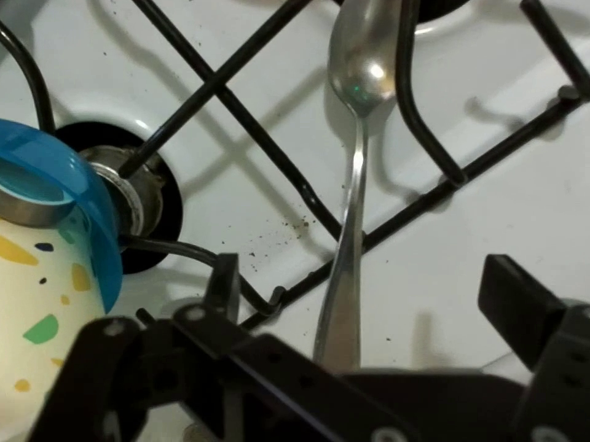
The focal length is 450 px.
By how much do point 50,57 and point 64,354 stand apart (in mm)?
183

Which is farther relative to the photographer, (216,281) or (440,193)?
(440,193)

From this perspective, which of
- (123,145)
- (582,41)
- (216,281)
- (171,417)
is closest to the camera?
(216,281)

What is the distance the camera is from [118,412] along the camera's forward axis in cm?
8.4

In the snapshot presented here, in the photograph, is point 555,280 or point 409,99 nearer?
point 409,99

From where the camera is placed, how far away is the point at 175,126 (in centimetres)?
20.9

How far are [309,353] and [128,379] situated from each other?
0.197 m

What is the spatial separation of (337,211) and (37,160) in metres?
0.155

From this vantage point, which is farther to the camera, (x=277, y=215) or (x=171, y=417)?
(x=171, y=417)

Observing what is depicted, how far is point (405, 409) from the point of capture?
85 mm

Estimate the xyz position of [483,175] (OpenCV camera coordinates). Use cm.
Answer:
(9.6, -2.3, 23.5)

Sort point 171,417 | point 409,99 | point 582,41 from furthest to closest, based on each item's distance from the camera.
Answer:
point 171,417 > point 582,41 > point 409,99

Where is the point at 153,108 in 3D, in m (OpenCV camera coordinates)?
(-0.082, -0.065, 0.257)

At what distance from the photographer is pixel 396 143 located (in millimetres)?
244

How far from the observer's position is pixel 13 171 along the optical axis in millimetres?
176

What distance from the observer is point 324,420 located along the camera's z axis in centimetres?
7.2

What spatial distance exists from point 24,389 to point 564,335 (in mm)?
149

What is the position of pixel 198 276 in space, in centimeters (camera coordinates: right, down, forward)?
(-6.3, 3.6, 28.9)

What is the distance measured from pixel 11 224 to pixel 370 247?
175 mm

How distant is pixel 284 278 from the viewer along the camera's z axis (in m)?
0.280

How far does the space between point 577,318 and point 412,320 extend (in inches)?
5.85

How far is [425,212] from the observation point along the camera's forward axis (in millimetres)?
245

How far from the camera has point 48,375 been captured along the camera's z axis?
0.141 meters
